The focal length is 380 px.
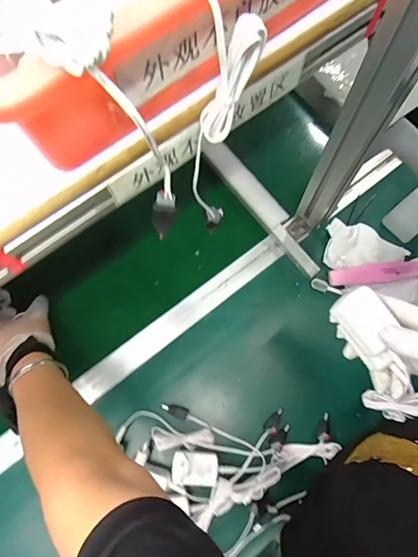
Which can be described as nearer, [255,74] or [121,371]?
[255,74]

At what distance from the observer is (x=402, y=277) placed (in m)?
0.60

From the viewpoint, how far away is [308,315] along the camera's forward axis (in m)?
0.60

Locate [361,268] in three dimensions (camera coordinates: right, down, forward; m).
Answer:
(0.240, -0.015, 0.598)

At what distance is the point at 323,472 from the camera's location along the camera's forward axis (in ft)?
1.78

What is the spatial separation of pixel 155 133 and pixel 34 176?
0.244 ft

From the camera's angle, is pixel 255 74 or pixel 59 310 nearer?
pixel 255 74

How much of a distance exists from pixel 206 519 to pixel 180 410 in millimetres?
138

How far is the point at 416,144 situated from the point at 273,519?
70.0cm

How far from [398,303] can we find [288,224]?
29.3cm

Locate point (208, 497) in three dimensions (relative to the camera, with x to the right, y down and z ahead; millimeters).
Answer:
(0, 294, 517)

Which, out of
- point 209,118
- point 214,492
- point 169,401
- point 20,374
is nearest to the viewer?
point 209,118

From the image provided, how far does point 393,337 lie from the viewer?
0.33 m

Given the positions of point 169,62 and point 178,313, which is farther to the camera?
point 178,313

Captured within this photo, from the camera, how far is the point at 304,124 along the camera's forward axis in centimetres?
75.6

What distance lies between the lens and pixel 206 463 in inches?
20.70

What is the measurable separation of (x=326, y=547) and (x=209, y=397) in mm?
249

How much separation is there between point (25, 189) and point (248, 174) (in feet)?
1.54

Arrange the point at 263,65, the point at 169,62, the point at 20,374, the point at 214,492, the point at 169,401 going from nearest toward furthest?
the point at 169,62 → the point at 263,65 → the point at 20,374 → the point at 214,492 → the point at 169,401

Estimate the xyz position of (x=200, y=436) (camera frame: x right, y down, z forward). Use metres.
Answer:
(-0.012, 0.225, 0.547)

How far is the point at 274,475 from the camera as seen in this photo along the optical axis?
1.704 ft

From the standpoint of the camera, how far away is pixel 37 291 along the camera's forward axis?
1.966ft

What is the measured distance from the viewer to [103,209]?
25.5 centimetres
